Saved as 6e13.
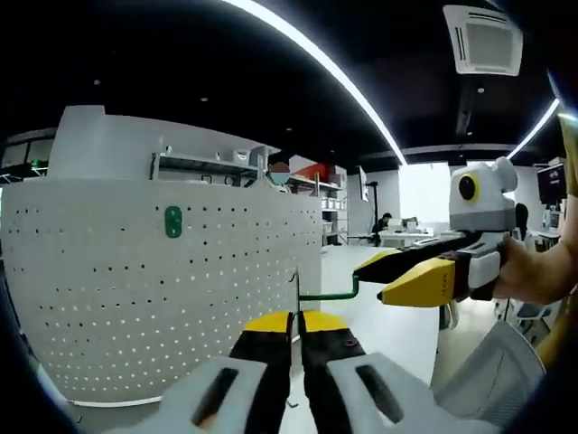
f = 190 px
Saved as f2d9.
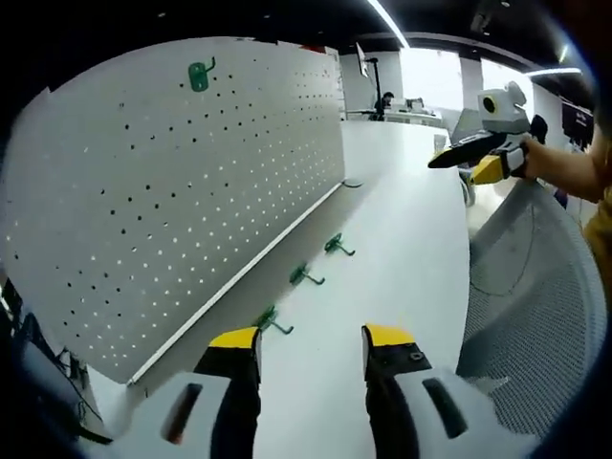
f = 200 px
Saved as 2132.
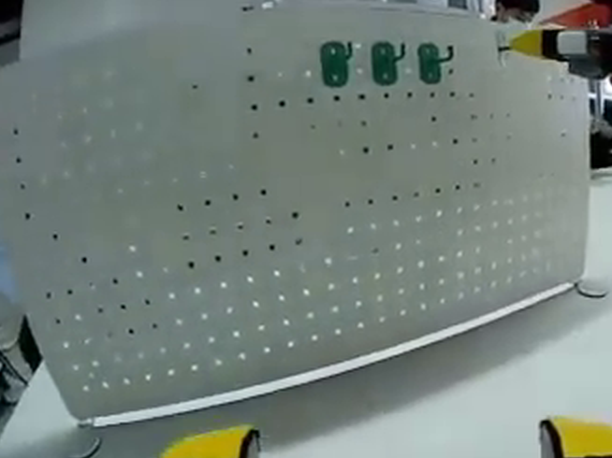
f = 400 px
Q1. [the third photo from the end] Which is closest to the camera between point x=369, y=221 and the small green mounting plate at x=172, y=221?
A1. The small green mounting plate at x=172, y=221.

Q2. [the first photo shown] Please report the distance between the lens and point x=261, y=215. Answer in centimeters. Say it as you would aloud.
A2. Thirty-five centimetres.

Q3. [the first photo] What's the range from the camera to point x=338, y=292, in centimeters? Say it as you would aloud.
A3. Seventy-six centimetres.

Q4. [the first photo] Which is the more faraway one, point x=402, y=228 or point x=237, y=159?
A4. Point x=402, y=228.

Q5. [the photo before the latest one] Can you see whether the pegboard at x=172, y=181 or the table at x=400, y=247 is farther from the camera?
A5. The table.

